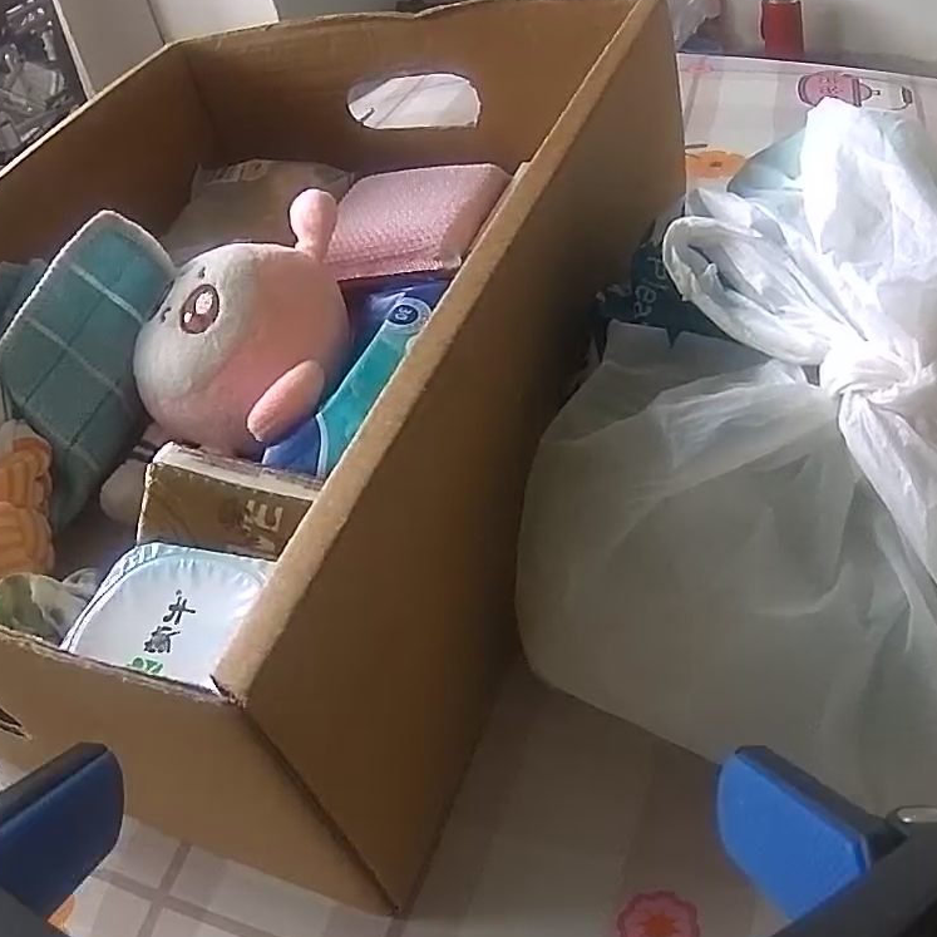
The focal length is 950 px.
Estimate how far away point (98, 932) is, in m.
0.263
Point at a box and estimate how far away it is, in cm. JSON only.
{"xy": [324, 758], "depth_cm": 19.2}
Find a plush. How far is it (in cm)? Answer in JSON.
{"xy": [240, 350], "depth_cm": 33.1}
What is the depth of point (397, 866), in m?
0.235
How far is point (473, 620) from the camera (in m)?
0.258
